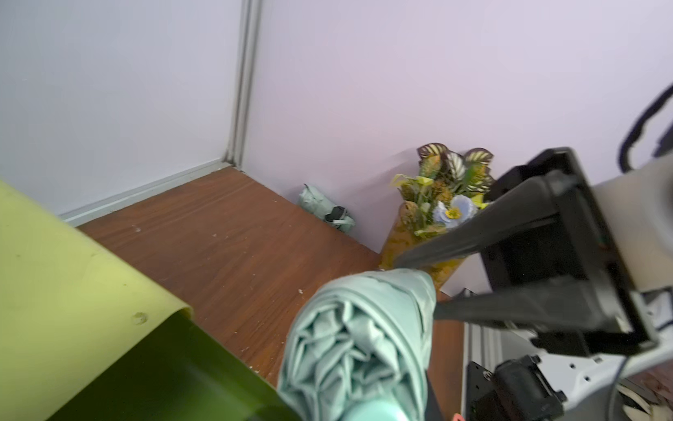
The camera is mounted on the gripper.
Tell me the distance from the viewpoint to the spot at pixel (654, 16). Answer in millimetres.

~396 millimeters.

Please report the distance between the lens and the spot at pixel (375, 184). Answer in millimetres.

~680 millimeters.

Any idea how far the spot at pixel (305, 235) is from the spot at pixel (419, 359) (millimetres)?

~579 millimeters.

